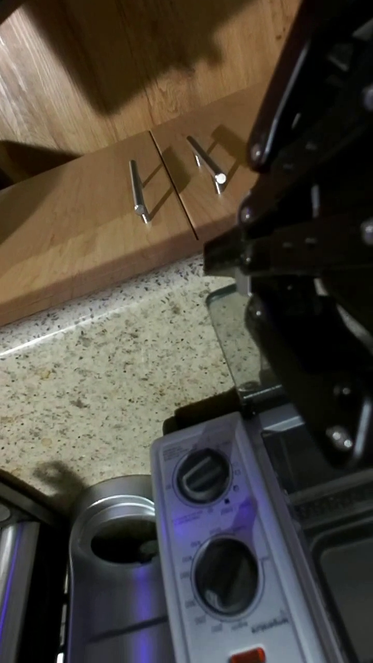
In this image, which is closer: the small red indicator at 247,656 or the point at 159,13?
small red indicator at 247,656
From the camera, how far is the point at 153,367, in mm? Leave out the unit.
306
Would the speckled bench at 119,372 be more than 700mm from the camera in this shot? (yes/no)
no
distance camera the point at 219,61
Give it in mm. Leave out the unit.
887
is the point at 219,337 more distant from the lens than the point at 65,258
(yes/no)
no
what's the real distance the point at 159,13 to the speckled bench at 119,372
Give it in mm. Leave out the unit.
879
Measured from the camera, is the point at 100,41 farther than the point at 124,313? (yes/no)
yes
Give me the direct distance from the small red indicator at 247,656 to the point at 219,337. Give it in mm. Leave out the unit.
191
